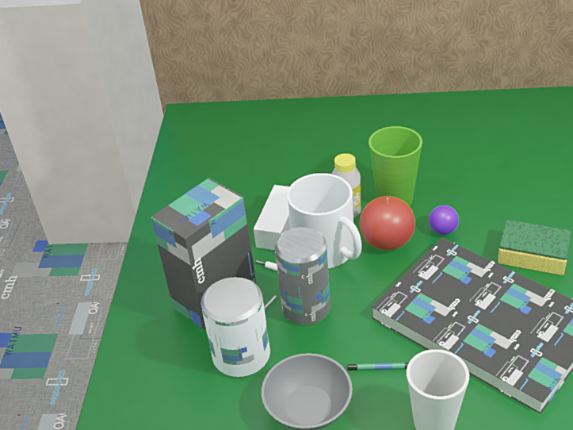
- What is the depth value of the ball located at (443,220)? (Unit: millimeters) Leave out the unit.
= 1149
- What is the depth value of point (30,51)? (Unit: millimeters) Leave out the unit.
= 1839
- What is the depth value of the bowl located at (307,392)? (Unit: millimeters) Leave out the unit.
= 979
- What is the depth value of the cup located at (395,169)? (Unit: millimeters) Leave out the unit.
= 1162
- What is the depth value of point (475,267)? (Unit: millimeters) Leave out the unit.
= 1091
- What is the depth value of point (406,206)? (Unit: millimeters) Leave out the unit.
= 1137
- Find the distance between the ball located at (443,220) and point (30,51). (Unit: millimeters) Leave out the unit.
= 1132
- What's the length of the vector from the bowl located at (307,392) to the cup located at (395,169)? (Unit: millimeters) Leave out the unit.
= 362
